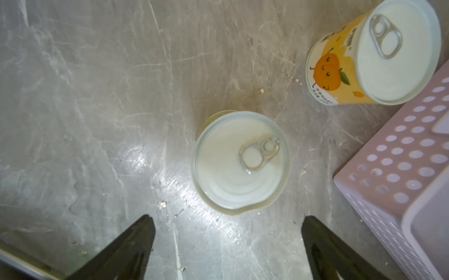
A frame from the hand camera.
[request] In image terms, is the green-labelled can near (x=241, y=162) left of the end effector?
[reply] No.
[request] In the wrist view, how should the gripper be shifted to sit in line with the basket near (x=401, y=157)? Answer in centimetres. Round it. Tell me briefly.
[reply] I'd say 17 cm to the right and 0 cm up.
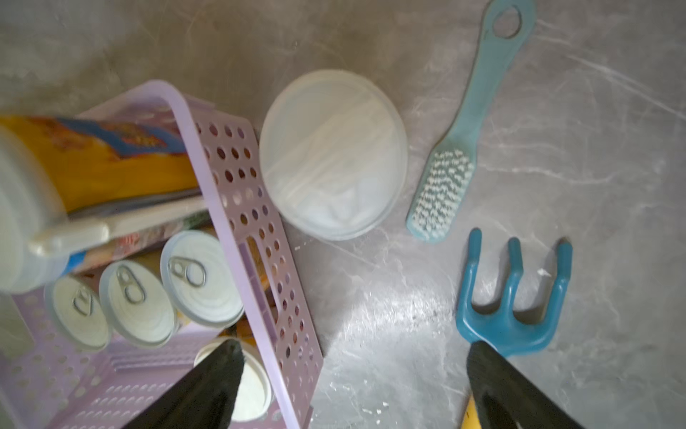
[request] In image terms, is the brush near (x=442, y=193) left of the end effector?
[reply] No.
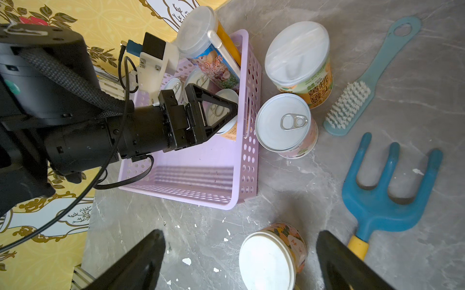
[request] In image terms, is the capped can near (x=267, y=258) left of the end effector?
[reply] No.
